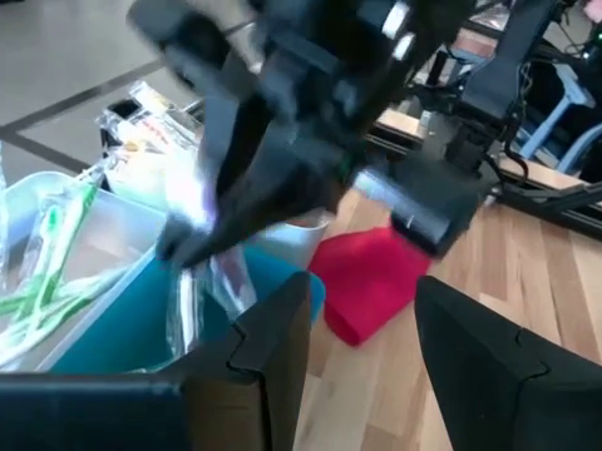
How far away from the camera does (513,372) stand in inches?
2.31

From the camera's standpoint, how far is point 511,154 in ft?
2.057

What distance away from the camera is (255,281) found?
1.117ft

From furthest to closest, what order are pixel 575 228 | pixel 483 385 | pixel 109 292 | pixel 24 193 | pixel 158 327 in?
pixel 575 228 → pixel 24 193 → pixel 158 327 → pixel 109 292 → pixel 483 385

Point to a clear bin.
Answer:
(88,238)

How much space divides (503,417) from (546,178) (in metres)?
0.694

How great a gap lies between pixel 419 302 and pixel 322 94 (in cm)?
10.5

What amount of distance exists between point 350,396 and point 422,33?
0.264 metres

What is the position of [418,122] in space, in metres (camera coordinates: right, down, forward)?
(0.214, -0.188, 0.726)

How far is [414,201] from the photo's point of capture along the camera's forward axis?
146mm

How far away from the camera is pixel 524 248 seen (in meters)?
0.510

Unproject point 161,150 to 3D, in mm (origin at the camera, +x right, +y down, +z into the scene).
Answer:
(-119, -64, 356)

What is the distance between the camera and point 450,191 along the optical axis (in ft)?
0.458

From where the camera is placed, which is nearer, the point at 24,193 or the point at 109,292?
the point at 109,292

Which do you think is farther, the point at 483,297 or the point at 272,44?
the point at 483,297

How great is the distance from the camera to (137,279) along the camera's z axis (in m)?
0.288

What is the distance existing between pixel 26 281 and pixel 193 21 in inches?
8.94

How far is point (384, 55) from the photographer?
0.168m
